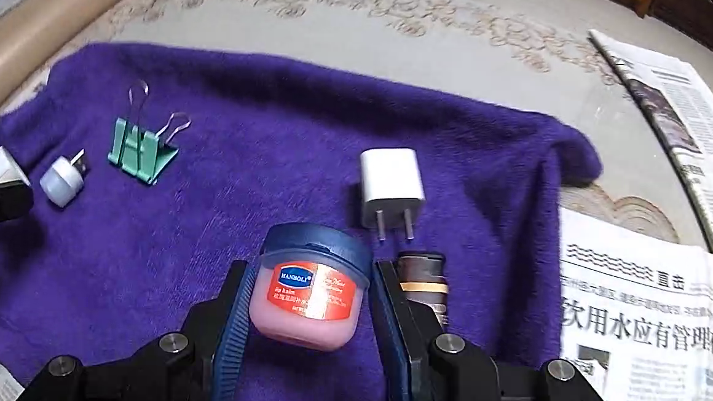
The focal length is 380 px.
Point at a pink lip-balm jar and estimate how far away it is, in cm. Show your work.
Location: (312, 279)
Opposite edges: (296, 344), (324, 226)
Size in pixels = √((324 − 296)² + (344 − 226)²) = 121 px
True size ≈ 3.7 cm
Distance = focal length × true size / size in pixels = 380 × 3.7 / 121 = 11.6 cm
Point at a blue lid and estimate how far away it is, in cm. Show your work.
Location: (289, 234)
Opposite edges: (267, 233), (371, 258)
Size in pixels = √((371 − 267)² + (258 − 233)²) = 107 px
True size ≈ 3.4 cm
Distance = focal length × true size / size in pixels = 380 × 3.4 / 107 = 12.1 cm
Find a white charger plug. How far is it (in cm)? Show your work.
Location: (391, 174)
Opposite edges: (391, 149), (393, 228)
Size in pixels = √((393 − 391)² + (228 − 149)²) = 79 px
True size ≈ 3.7 cm
Distance = focal length × true size / size in pixels = 380 × 3.7 / 79 = 17.8 cm
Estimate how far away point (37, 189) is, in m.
0.20
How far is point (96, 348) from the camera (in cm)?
14.5
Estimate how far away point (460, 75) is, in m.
0.26
